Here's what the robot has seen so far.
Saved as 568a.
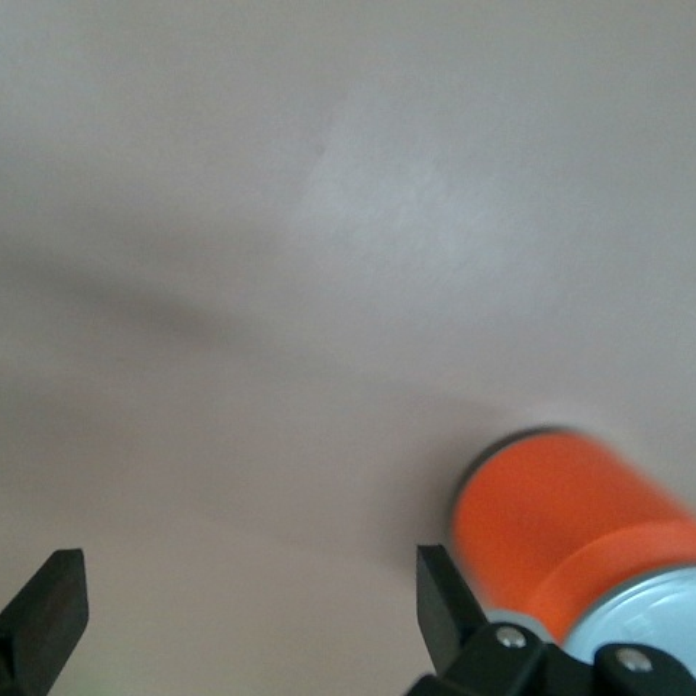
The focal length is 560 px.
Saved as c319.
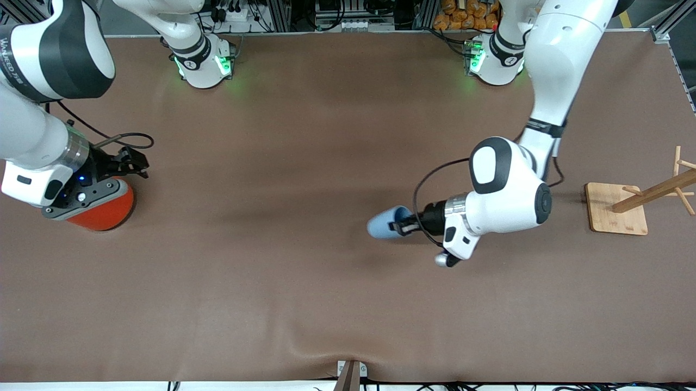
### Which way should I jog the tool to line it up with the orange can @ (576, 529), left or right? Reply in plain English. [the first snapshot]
Right, as far as I can tell.

